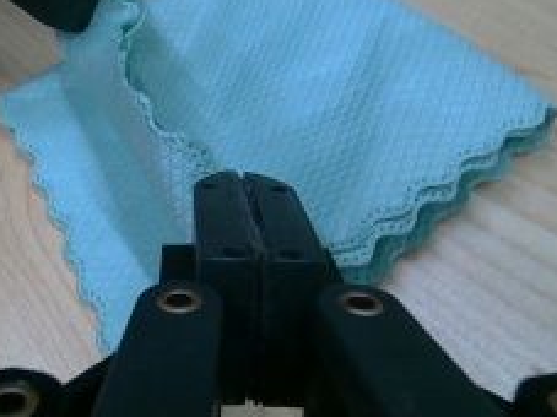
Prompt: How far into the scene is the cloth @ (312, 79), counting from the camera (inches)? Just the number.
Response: 6.0

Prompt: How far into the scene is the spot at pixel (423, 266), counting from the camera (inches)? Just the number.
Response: 4.9

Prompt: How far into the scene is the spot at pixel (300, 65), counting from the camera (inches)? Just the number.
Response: 6.3

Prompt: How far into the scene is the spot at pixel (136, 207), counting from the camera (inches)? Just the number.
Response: 5.4

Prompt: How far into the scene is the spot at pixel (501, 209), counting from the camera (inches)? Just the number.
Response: 5.5

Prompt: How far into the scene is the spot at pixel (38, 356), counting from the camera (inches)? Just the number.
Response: 4.8

